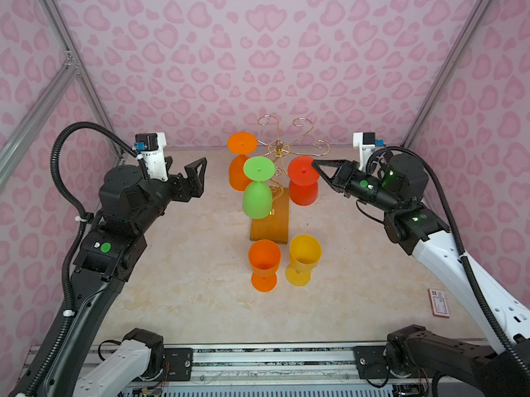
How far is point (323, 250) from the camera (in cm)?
96.0
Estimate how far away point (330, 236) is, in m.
0.977
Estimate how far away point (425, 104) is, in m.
1.095
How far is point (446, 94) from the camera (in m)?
1.027
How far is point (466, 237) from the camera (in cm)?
95.1
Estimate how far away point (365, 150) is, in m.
0.659
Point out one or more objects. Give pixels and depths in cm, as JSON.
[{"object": "yellow wine glass", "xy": [304, 253], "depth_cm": 83.5}, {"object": "green wine glass", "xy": [258, 195], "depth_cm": 76.2}]
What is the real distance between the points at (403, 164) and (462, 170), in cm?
57.0
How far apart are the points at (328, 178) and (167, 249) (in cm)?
57.2
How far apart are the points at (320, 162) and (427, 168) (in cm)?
22.3
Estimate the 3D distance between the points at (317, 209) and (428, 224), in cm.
51.5
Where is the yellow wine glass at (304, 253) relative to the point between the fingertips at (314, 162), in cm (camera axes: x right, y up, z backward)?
0.3, -24.5, -13.1
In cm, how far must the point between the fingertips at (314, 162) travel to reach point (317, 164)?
1.1
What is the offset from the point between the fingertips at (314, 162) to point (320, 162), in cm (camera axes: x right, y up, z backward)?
1.2, 0.0, 1.1
